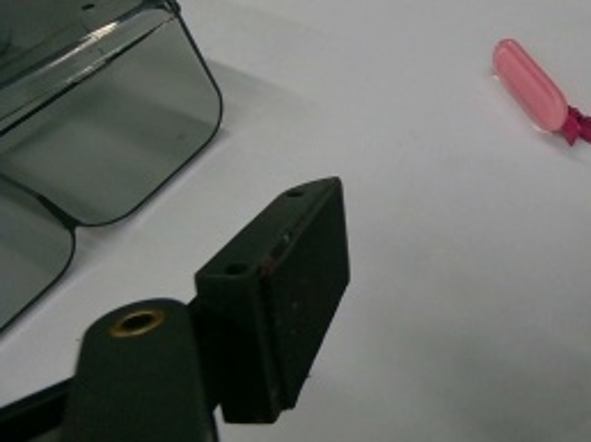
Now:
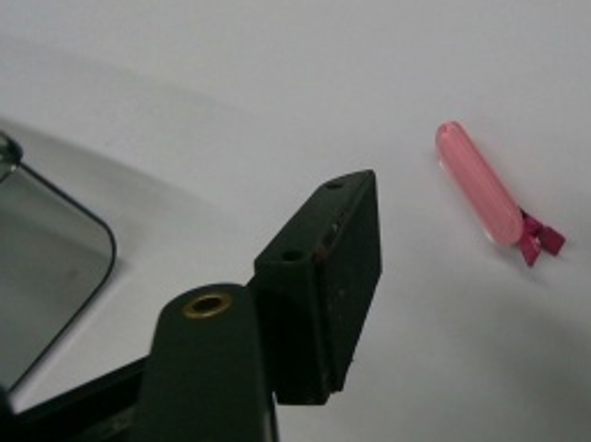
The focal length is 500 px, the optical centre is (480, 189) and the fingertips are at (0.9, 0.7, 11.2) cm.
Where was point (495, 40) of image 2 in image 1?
out of view
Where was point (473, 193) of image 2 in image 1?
[524, 92]
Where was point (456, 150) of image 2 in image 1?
[512, 60]
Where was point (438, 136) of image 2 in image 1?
[495, 53]
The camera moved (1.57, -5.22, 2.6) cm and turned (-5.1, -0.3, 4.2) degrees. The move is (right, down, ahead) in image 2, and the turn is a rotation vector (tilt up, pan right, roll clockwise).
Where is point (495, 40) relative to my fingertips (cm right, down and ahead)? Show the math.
In image 1: out of view, so can't triangulate
Estimated depth ≈ 19.3 cm
Right of the camera = (x - centre x) * depth / focal length = (495 - 480) * 19.3 / 500 = 0.6 cm
Down from the camera = (y - centre y) * depth / focal length = (40 - 189) * 19.3 / 500 = -5.8 cm
From the fingertips = (right, down, depth) - fingertips = (0.6, -5.8, 19.3) - (0.9, 0.7, 11.2) = (-0.3, -6.5, 8.1) cm
Would closing now pinch that exact spot? no
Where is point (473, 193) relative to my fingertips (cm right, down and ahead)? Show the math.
In image 1: (524, 92)
Lens distortion: small
With the camera's turn undone = (524, 92) rotated by (5.1, 0.3, -4.2) degrees = (519, 42)
Shift in y = 42 - 193 = -151 px
Pixels from centre = 42 - 189 = -147 px
Depth = (focal length * move down - pixels from centre * move ahead) / shift = (500 * (-5.22) - (-147) * 2.6) / (-151) = (-2610 - (-382.2)) / (-151) = -2227.8 / (-151) = 14.8 cm
Right of the camera = (x - centre x) * depth / focal length = (473 - 480) * 14.8 / 500 = -0.2 cm
Down from the camera = (y - centre y) * depth / focal length = (193 - 189) * 14.8 / 500 = 0.1 cm
From the fingertips = (right, down, depth) - fingertips = (-0.2, 0.1, 14.8) - (0.9, 0.7, 11.2) = (-1.1, -0.6, 3.6) cm
Would closing now pinch that exact spot? no
